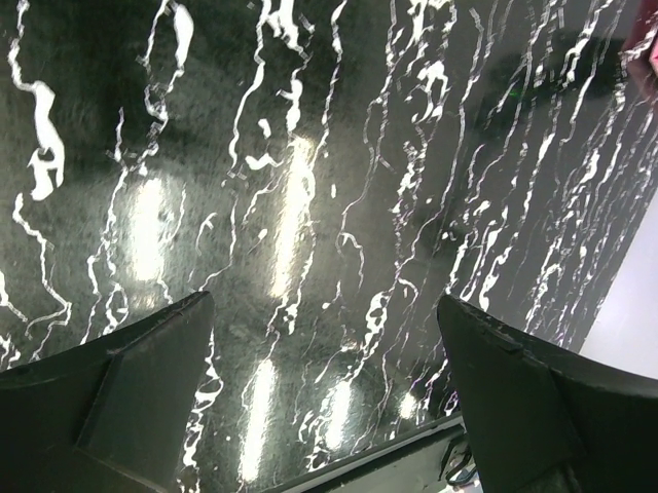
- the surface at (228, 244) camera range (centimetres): 25.5
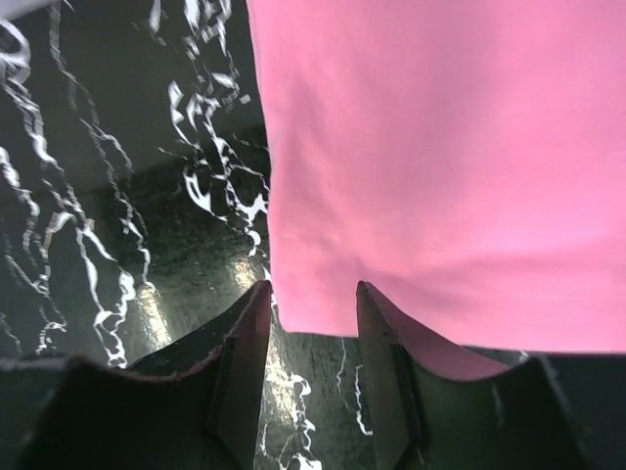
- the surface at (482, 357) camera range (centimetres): 7.6
